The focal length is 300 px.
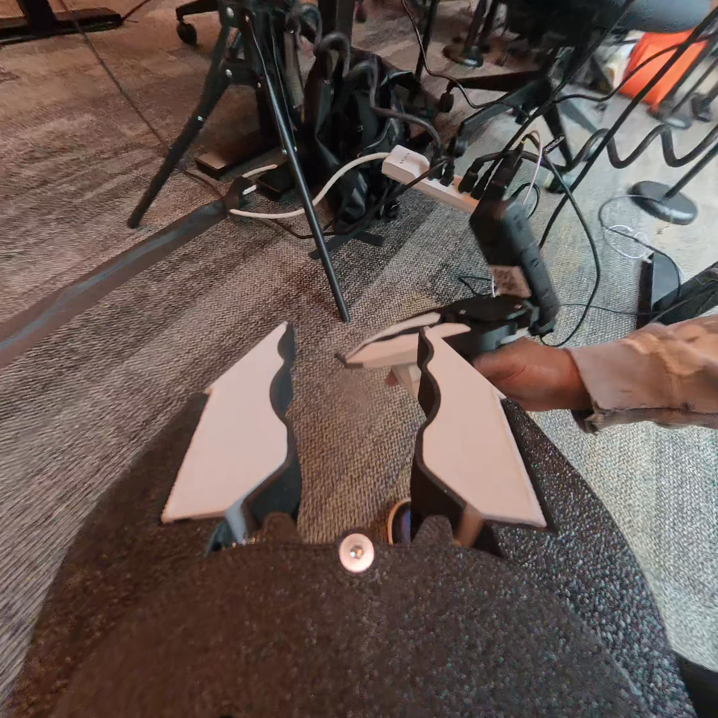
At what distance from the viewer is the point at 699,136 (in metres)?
1.656

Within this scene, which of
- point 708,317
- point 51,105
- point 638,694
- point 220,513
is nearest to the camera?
point 638,694

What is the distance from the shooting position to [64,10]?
1217mm

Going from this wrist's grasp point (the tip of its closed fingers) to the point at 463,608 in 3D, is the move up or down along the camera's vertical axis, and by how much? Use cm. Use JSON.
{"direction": "down", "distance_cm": 5.2}

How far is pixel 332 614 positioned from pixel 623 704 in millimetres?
38

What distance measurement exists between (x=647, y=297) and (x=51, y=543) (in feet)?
4.434

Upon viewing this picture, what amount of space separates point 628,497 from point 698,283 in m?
0.538

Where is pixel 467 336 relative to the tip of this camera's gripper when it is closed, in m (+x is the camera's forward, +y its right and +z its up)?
(0.074, 0.081, 0.003)

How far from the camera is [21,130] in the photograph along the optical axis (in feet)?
2.611

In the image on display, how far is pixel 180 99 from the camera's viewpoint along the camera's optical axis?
1.003 meters

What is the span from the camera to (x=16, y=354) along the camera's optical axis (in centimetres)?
50.4

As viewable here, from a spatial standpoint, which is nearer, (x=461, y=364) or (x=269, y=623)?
(x=269, y=623)

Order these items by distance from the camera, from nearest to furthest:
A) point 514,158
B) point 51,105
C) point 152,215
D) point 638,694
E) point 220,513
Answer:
point 638,694, point 220,513, point 514,158, point 152,215, point 51,105

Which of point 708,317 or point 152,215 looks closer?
point 708,317

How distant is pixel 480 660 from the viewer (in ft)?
0.133

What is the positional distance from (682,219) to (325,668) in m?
1.643

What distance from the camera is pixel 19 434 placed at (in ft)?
1.465

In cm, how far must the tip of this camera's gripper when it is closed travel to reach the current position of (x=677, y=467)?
78.1

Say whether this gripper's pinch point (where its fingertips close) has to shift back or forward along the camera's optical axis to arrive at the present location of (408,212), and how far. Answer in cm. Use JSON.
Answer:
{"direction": "forward", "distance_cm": 72.5}

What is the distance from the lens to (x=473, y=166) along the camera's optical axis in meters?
0.508

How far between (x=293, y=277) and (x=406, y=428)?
1.362ft

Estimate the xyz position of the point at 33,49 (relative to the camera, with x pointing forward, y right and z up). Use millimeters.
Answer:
(1017, -1098, 1045)

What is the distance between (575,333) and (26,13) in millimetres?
2065

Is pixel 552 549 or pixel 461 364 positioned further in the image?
pixel 461 364

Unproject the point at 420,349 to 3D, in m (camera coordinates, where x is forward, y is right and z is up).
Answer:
(0.125, 0.026, 0.004)

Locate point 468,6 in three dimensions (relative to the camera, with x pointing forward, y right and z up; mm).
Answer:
(2295, 833, 2682)

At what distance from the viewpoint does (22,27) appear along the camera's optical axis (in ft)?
3.385
